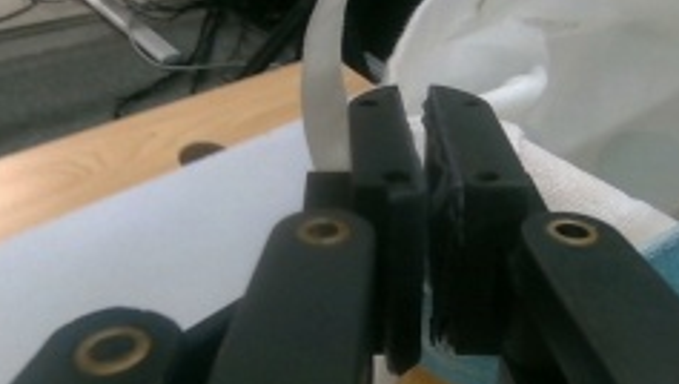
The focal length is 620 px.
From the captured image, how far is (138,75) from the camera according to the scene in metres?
1.738

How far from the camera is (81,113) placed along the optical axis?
5.147ft

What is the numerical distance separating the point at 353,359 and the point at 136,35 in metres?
1.923

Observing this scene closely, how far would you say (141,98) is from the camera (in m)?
1.660

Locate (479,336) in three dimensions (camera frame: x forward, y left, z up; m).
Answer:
(0.091, -0.021, -0.022)

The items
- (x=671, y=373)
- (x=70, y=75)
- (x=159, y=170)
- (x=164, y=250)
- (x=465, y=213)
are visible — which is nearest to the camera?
(x=671, y=373)

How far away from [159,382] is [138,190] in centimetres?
44.8

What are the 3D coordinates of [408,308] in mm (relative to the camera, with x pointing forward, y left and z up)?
(92, -10, -17)

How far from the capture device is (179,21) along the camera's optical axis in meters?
2.014

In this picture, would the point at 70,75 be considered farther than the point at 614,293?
Yes

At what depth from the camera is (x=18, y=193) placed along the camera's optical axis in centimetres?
48.4

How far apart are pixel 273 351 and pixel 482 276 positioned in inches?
1.53

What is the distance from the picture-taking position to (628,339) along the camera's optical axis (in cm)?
5.9

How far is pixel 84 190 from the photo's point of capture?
501 millimetres

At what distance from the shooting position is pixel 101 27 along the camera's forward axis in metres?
1.875

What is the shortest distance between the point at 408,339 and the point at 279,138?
493 mm

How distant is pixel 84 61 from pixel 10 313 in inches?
58.73

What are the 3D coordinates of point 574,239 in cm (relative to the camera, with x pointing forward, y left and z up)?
(7.7, -3.0, -0.6)

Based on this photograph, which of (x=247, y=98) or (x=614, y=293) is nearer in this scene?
(x=614, y=293)

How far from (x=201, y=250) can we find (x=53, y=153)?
0.170 m

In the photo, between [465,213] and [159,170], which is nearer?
[465,213]

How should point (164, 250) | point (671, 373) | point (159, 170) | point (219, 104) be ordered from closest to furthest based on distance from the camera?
point (671, 373), point (164, 250), point (159, 170), point (219, 104)

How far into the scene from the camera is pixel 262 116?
0.633m
